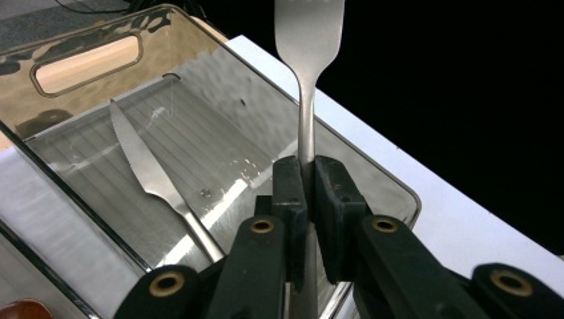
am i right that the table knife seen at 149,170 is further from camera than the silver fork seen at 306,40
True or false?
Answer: true
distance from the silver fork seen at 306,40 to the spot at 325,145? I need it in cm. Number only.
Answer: 15.4
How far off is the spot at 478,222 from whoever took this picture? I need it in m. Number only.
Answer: 0.309
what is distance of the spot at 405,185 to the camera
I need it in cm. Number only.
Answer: 20.8
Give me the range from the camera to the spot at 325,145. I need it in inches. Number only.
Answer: 9.2
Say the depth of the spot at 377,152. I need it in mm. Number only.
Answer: 329
